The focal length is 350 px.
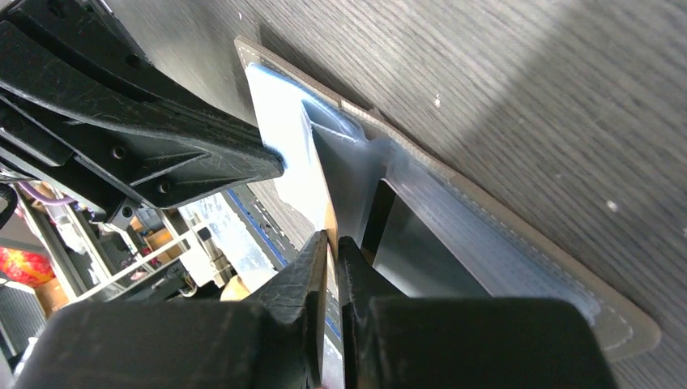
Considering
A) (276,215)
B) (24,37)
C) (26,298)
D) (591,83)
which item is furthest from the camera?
(26,298)

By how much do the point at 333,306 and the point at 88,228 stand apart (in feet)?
13.547

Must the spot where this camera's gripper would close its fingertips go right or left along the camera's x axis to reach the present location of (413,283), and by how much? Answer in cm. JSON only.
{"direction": "right", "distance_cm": 3.4}

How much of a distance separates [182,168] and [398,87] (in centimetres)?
12.9

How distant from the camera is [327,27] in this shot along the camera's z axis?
0.109 metres

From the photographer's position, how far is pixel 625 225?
0.070 metres

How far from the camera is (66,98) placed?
0.451ft

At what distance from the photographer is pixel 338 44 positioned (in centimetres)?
10.9

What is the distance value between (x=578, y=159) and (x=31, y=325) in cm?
431.4

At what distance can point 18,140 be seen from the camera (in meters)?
0.140

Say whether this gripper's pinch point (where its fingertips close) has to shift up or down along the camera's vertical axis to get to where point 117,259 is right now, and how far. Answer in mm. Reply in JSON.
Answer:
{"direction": "down", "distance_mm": 589}

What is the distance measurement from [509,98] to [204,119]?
13.2 cm

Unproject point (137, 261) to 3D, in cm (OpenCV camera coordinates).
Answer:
(-196.6, 60.8, 338.6)

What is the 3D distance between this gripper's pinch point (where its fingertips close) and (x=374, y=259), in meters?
0.025

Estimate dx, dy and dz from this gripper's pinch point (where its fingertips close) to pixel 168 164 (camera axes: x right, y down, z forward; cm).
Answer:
(-8.2, -3.5, 2.3)

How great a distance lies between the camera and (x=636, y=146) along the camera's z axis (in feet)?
0.200

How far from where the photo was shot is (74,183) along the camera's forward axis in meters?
0.169

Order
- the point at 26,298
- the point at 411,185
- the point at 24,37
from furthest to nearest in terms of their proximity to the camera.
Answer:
the point at 26,298 > the point at 24,37 > the point at 411,185

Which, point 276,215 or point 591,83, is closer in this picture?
point 591,83

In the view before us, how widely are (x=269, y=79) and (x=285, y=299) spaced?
0.293 ft

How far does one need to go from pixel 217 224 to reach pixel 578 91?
0.597 meters

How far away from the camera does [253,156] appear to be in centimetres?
16.2

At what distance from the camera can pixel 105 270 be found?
3.358m

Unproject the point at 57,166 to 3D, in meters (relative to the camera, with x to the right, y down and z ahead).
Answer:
(-0.124, -0.014, 0.153)

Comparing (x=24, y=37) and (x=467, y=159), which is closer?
(x=467, y=159)

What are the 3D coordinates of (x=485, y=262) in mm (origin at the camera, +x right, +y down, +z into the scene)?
(44, 19, 104)

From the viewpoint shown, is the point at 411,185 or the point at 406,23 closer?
the point at 406,23
